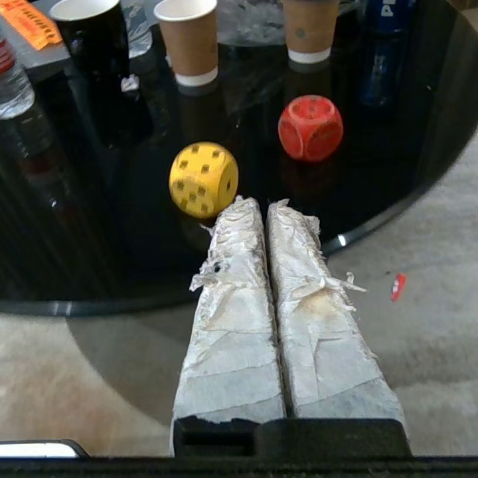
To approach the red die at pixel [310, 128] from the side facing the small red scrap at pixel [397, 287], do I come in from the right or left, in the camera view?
right
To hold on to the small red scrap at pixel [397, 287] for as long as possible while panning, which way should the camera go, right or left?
right
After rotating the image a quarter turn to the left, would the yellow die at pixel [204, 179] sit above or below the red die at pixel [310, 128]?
below
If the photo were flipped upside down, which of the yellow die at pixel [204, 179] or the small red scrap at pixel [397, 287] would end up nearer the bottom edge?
the yellow die
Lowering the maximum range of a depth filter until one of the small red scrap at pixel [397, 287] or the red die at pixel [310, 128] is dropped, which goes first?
the small red scrap
